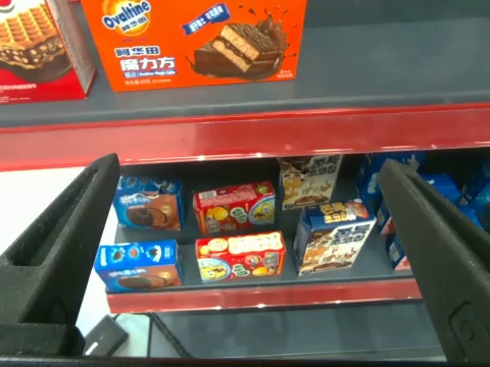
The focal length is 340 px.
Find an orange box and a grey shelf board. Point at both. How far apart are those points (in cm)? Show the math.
Orange box: at (196, 42), depth: about 27.6 cm
Grey shelf board: at (452, 60), depth: about 33.9 cm
Difference across the image: about 25.4 cm
Depth difference = 33.9 - 27.6 = 6.3 cm
Straight-line distance = sqrt(difference across the image^2 + depth difference^2) = sqrt(25.4^2 + 6.3^2) = 26.2 cm
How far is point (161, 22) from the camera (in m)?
0.263
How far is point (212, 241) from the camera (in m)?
0.556
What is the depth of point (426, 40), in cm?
36.3
